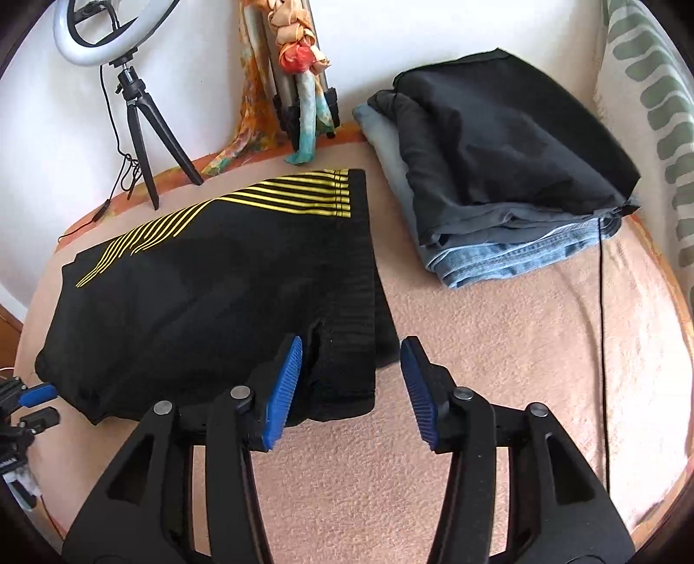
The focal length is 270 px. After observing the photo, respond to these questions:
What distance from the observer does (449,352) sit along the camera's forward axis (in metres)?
0.168

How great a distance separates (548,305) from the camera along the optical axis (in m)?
0.174

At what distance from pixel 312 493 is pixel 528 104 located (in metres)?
0.347

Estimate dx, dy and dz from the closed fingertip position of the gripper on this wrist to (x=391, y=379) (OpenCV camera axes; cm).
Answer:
(2.6, 2.6, 2.6)

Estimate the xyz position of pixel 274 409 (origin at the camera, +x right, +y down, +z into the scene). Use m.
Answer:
(-0.022, 0.040, 0.073)

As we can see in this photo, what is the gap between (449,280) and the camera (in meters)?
0.181

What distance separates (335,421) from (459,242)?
0.449 feet

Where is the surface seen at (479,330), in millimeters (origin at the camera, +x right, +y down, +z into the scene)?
(94, 37, 174)

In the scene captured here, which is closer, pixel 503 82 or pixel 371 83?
pixel 503 82

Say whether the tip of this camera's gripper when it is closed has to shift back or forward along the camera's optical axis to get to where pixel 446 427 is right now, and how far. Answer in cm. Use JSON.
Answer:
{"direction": "back", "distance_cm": 6.4}

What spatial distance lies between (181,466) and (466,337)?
17.9 cm

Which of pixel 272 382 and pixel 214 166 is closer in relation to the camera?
pixel 272 382

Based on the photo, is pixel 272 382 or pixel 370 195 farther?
pixel 370 195

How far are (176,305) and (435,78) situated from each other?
327 mm

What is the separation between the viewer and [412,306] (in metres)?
0.190

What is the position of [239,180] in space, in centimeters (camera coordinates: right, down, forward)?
(-14.0, -12.7, 30.9)

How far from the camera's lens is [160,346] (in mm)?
161

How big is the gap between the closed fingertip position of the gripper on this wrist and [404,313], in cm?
7.2

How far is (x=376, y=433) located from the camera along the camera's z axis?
0.138 m

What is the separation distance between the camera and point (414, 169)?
0.605 feet

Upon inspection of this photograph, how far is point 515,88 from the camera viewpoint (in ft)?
0.572

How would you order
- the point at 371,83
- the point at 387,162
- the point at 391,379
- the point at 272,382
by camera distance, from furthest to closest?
the point at 371,83, the point at 387,162, the point at 391,379, the point at 272,382

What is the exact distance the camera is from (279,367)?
3.58 inches

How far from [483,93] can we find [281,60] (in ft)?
0.660

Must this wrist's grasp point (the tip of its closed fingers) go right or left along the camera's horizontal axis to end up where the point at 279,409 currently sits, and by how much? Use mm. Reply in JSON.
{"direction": "left", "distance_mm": 23}

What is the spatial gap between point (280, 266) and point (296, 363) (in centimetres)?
8.6

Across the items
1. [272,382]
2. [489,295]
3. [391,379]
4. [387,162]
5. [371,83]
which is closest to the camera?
[272,382]
